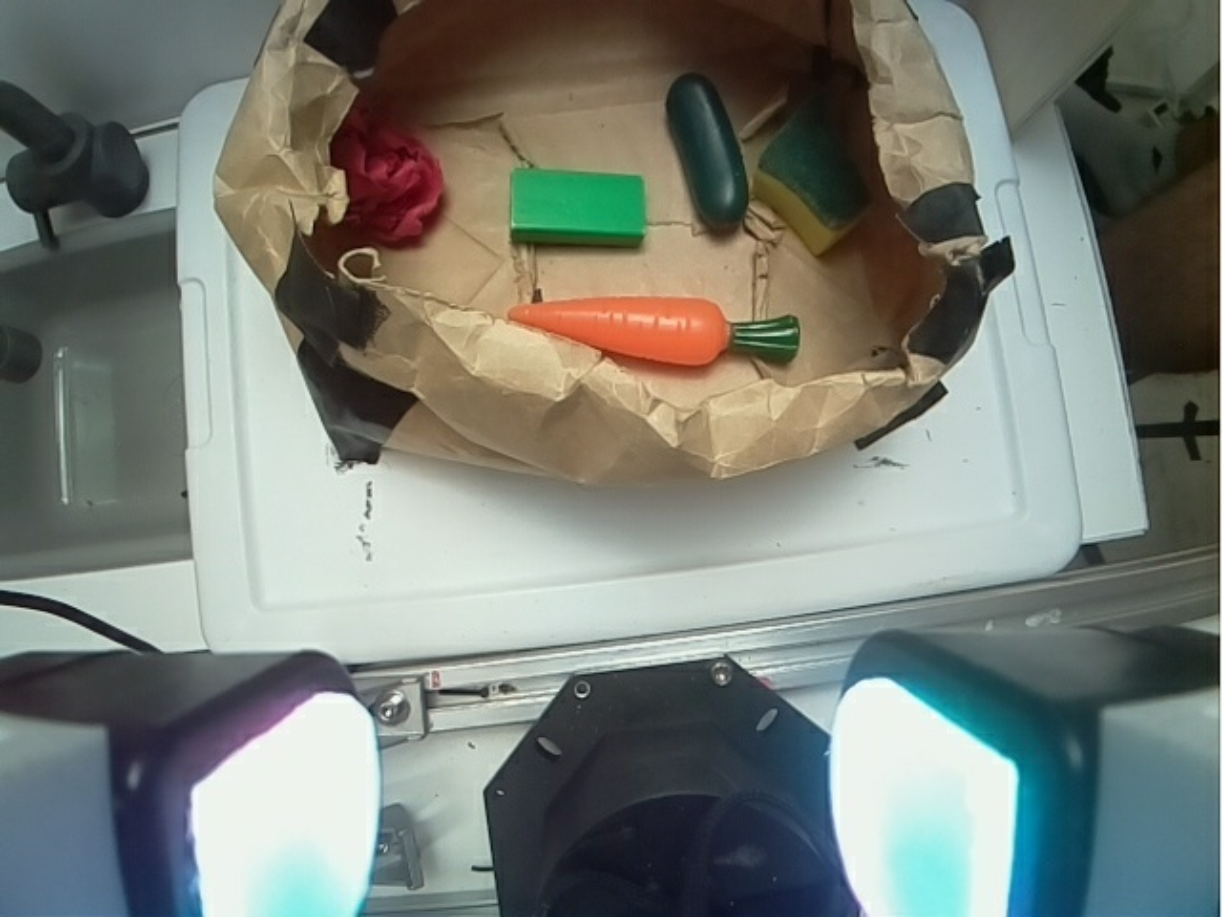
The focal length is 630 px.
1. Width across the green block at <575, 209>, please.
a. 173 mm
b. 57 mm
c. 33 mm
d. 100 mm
c.
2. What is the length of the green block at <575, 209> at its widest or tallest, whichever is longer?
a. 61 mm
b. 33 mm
a.
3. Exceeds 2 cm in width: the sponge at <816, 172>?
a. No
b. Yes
b.
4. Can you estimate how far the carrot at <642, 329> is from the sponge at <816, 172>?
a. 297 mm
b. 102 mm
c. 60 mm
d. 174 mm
b.
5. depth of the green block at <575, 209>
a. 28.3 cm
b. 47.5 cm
a.
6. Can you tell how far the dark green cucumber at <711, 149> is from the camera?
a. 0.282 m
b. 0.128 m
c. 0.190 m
a.
